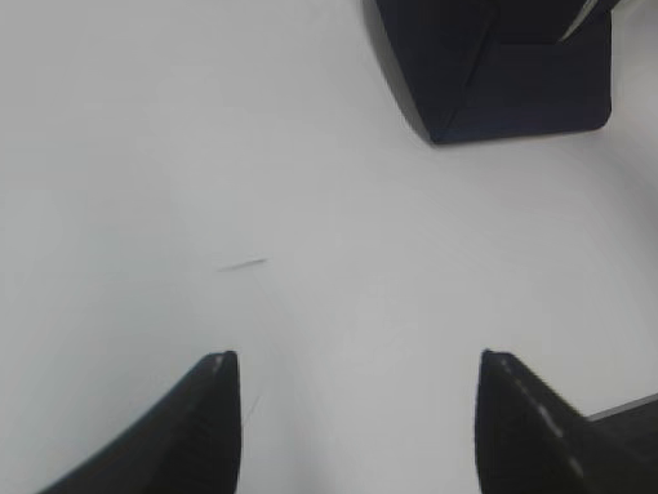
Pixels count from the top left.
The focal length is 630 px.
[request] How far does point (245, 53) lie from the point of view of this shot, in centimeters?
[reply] I'd estimate 53.4 cm.
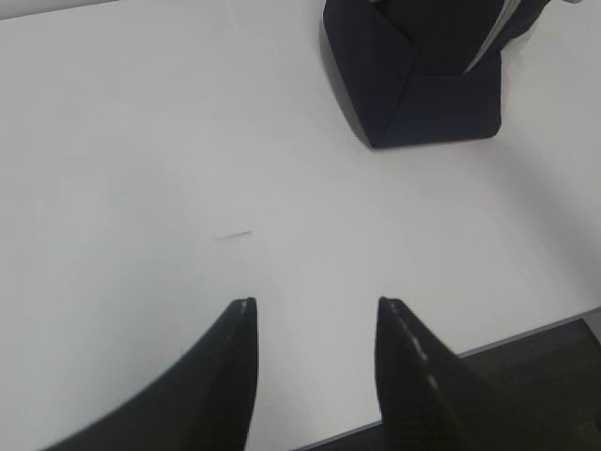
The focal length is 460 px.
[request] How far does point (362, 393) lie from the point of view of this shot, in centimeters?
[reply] I'd estimate 33.8 cm.
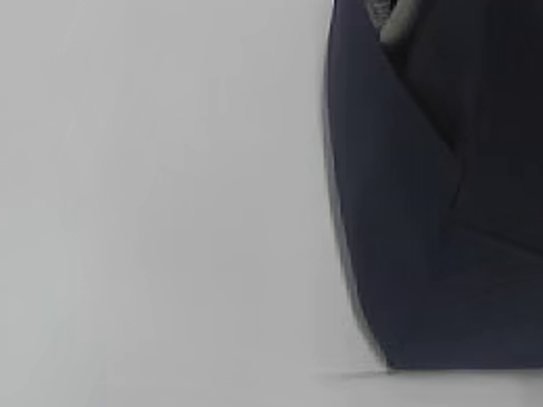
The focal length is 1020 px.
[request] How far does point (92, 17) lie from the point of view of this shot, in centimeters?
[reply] I'd estimate 59.2 cm.
